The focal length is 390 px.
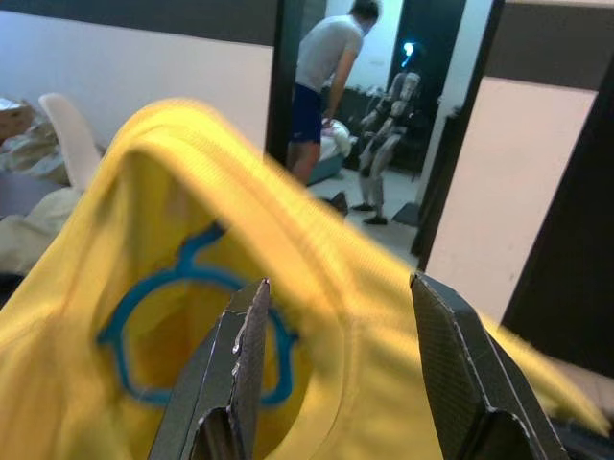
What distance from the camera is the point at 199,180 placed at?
112 mm

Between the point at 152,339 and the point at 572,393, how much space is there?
0.149 metres

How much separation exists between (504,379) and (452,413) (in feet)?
0.047

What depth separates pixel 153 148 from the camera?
4.38 inches

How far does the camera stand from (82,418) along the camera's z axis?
12.9 centimetres

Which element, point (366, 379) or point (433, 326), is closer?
point (433, 326)

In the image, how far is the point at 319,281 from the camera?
126mm

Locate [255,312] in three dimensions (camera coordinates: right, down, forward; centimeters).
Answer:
(-1.3, 2.0, 9.1)

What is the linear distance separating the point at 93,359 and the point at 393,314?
104 millimetres

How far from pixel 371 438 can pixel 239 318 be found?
0.070m

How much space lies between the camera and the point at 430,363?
0.305 feet

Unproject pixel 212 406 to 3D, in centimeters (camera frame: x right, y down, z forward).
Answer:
(-1.7, 3.1, 6.7)

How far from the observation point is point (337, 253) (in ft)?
0.416

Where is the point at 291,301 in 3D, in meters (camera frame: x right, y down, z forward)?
(-0.006, 0.024, 0.127)

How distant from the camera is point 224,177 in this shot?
0.390 ft

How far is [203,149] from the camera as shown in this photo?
0.116 m

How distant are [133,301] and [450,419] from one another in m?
0.108

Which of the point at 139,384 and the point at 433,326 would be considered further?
the point at 139,384

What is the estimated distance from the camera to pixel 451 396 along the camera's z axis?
0.260ft

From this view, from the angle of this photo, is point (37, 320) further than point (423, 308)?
Yes

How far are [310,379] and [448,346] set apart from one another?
0.192 feet
